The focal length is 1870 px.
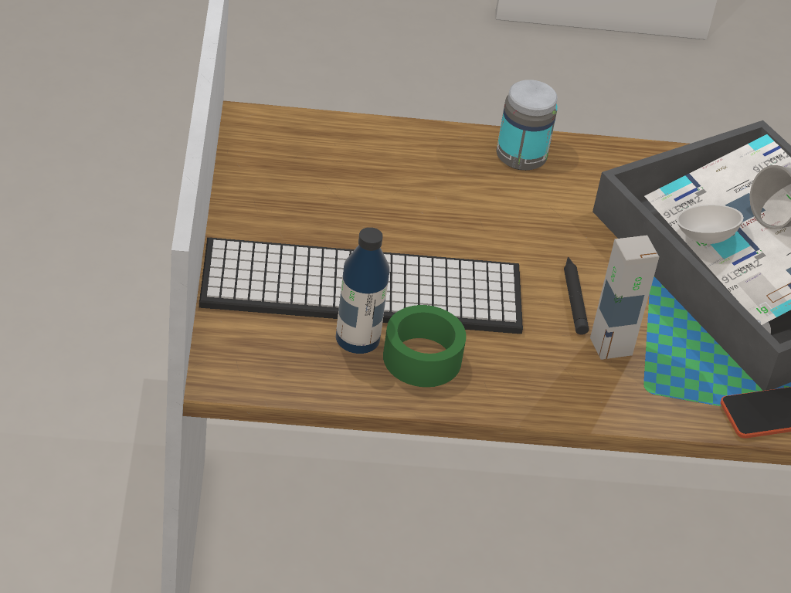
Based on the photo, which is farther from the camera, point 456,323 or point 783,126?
point 783,126

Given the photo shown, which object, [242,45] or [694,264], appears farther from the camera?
[242,45]

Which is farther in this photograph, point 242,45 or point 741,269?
point 242,45

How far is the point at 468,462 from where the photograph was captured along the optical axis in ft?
11.355

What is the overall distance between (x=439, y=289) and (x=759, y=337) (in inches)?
17.02

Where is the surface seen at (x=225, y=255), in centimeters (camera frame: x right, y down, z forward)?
(-23.2, -5.5, 254.7)

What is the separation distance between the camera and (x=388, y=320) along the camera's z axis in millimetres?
2499

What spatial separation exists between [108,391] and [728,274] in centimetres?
136.9

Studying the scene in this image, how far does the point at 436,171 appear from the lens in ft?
9.014

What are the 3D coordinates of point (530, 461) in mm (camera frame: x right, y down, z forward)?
(251, 307, 3478)

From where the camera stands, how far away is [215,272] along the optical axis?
251.7 cm

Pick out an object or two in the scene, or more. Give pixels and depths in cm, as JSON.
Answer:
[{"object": "keyboard", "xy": [320, 283], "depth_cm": 252.7}, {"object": "bowl", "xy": [710, 222], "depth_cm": 263.9}]

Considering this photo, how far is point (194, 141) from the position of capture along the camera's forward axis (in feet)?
7.616

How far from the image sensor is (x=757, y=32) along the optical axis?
15.047 feet

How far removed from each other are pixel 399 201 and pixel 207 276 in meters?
0.333

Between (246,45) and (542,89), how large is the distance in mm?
1720

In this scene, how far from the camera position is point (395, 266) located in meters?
2.564

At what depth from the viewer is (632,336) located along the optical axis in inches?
97.65
